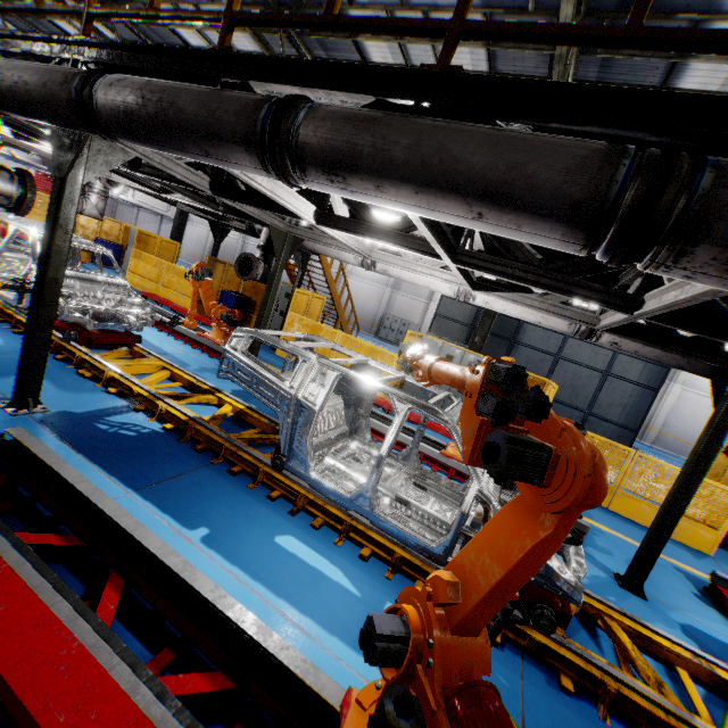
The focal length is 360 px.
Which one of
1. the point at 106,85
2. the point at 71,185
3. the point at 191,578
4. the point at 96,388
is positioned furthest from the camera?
the point at 96,388

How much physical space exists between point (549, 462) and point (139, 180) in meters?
10.4

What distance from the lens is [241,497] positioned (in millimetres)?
4301

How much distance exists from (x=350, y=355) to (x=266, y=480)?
2.12 m

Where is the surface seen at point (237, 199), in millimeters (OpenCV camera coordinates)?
(-1933, -2505, 5547)

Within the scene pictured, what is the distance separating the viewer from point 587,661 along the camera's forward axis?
3.36 metres

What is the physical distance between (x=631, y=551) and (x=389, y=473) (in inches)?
196

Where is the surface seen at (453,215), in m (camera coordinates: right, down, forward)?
(0.48, -0.81, 1.98)

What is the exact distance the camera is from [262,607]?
9.90 feet

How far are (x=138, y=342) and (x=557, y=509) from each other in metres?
8.15

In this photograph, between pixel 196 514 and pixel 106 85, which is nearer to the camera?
pixel 106 85

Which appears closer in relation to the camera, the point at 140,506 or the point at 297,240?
the point at 140,506

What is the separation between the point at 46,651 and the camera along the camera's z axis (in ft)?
5.66

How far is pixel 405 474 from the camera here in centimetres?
545

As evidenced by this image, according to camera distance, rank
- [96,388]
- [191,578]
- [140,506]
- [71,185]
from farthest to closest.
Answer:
[96,388]
[71,185]
[140,506]
[191,578]

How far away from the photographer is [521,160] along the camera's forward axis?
1688mm

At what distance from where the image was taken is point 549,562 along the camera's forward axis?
324 cm

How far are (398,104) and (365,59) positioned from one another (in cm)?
1081

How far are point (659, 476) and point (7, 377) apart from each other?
39.9ft

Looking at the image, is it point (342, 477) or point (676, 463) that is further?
point (676, 463)

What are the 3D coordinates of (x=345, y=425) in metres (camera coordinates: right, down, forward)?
(-0.30, 1.00, 5.89)

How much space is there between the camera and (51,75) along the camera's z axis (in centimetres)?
310

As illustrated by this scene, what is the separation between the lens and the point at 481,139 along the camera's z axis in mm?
1768
